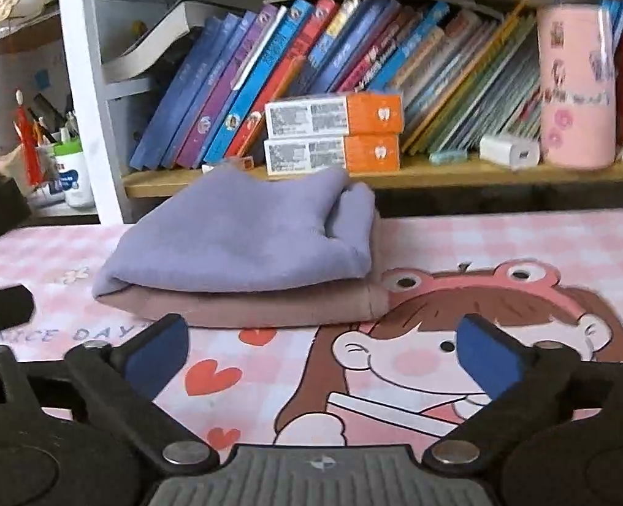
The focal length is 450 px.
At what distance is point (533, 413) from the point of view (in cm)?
6.5

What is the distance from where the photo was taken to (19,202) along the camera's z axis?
0.619 m

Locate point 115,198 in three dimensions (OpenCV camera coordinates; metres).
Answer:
(-0.244, -0.064, 0.532)

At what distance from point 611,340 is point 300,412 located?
18.6cm

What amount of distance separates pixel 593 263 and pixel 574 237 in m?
0.054

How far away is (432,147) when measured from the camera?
0.509 meters

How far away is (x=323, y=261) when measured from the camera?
26.0 cm

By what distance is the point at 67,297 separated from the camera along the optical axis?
0.372 m

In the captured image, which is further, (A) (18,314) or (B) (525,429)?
(A) (18,314)

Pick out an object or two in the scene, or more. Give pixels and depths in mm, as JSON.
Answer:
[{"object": "pink cup", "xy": [578, 86], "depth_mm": 369}, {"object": "folded lilac garment", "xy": [249, 240], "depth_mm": 323}, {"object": "bookshelf", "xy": [396, 169], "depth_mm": 473}, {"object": "pink checked tablecloth", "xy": [581, 244], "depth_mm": 346}]

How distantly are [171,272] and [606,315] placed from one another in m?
0.282

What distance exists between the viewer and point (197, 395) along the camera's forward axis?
24.4 centimetres

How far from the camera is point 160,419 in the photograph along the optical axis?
0.067 m

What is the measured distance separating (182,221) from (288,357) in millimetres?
138

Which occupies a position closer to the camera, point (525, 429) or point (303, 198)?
point (525, 429)

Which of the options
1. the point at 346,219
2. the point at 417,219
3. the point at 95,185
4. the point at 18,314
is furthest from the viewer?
the point at 95,185

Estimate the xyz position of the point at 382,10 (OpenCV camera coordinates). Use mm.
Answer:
(80, -269, 457)

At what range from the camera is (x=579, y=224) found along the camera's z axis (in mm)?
383
